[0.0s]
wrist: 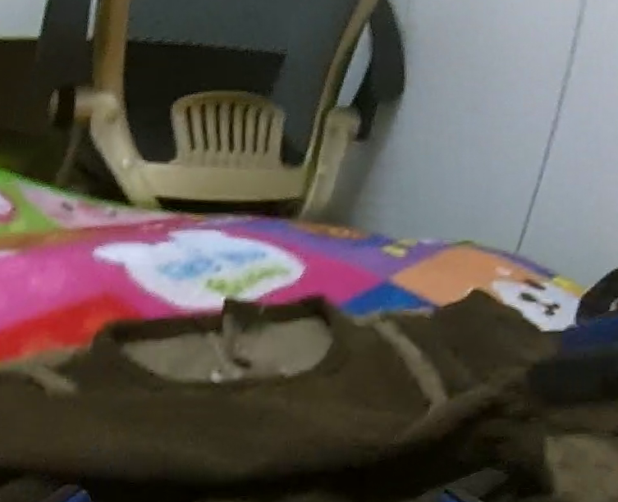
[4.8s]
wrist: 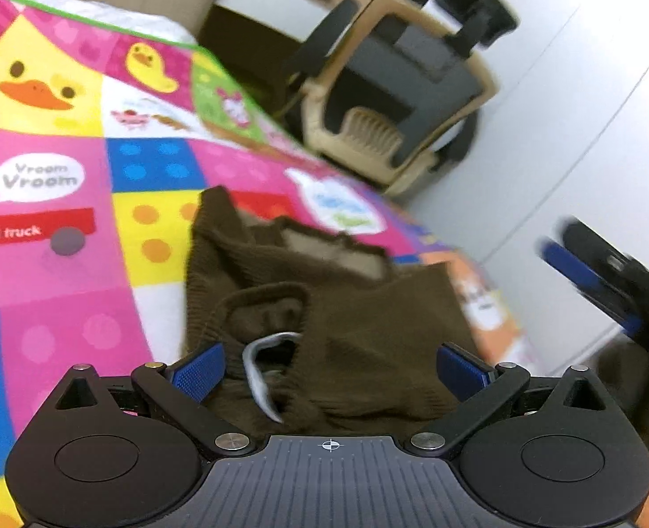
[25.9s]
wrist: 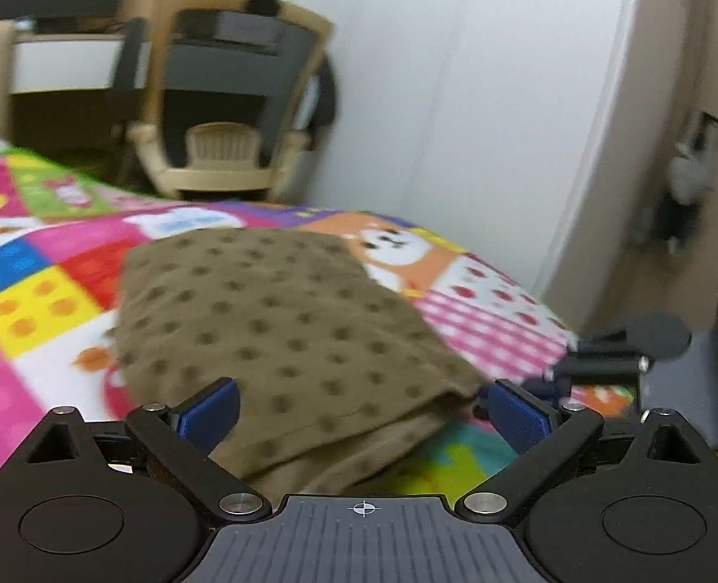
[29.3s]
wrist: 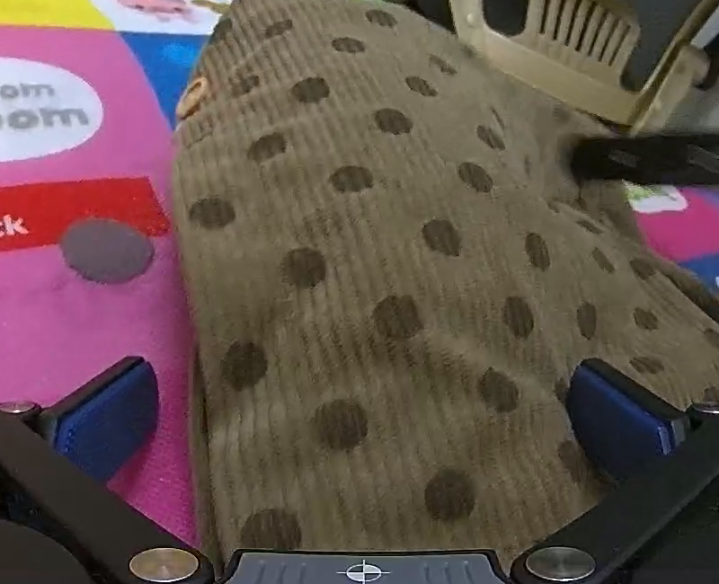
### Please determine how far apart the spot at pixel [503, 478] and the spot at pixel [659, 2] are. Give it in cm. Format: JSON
{"estimate_cm": 99.3}

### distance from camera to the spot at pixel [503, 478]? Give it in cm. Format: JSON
{"estimate_cm": 11.5}

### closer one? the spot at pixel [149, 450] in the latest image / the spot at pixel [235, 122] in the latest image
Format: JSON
{"estimate": "spot at pixel [149, 450] in the latest image"}

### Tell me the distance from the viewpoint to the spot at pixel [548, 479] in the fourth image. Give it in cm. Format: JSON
{"estimate_cm": 11.8}

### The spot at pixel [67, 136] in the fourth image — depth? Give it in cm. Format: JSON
{"estimate_cm": 21.4}

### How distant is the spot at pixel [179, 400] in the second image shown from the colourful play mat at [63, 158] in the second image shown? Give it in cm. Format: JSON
{"estimate_cm": 27.1}

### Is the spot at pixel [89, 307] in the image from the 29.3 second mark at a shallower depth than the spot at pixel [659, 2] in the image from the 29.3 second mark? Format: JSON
{"estimate": true}

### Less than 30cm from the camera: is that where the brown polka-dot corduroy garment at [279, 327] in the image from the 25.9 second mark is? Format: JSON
{"estimate": true}

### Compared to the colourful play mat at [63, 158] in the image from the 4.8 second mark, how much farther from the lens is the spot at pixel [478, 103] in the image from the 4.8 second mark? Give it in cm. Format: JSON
{"estimate_cm": 62.1}

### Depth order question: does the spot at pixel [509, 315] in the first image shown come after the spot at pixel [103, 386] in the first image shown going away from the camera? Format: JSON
{"estimate": true}

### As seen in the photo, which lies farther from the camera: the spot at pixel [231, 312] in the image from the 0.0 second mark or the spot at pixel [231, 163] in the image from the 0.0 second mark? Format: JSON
{"estimate": "spot at pixel [231, 163] in the image from the 0.0 second mark"}

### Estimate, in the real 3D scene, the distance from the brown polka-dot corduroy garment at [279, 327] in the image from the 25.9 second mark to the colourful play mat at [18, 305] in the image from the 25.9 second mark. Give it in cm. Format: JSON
{"estimate_cm": 24.2}

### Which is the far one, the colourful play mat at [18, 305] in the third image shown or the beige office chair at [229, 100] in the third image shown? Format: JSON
{"estimate": "beige office chair"}

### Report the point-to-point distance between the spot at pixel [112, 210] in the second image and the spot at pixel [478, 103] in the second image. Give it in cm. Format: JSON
{"estimate_cm": 98.2}

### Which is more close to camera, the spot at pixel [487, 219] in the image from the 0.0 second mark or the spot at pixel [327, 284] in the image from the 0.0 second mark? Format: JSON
{"estimate": "spot at pixel [327, 284] in the image from the 0.0 second mark"}

